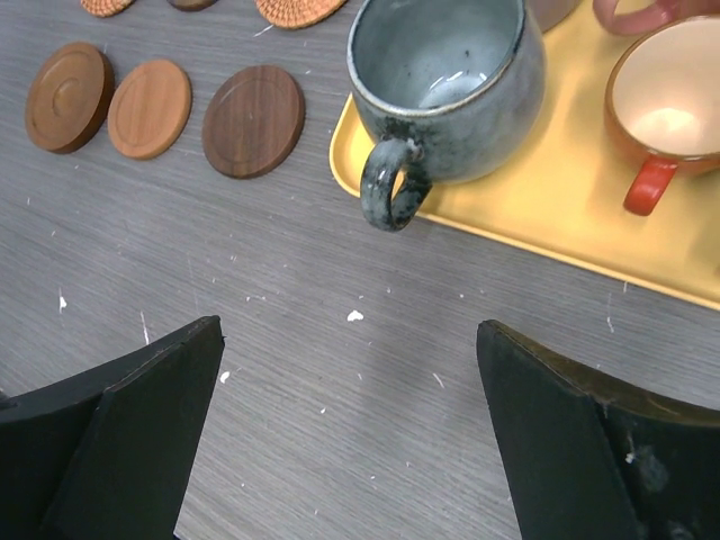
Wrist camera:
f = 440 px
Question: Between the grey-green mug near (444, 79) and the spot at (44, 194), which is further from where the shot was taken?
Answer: the spot at (44, 194)

